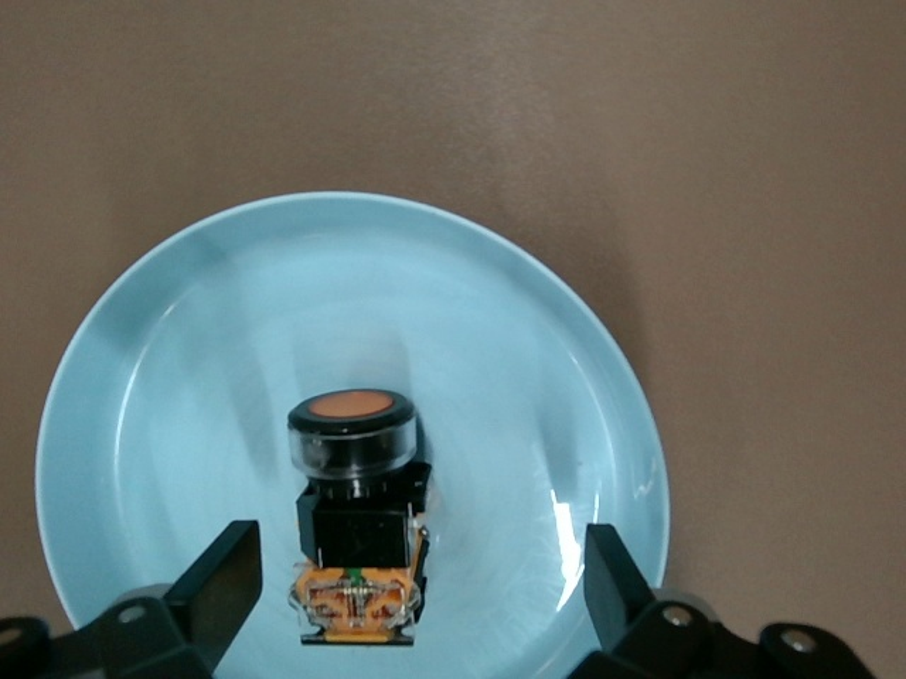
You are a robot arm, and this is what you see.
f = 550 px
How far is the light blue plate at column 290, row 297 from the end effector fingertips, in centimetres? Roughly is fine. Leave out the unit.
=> 9
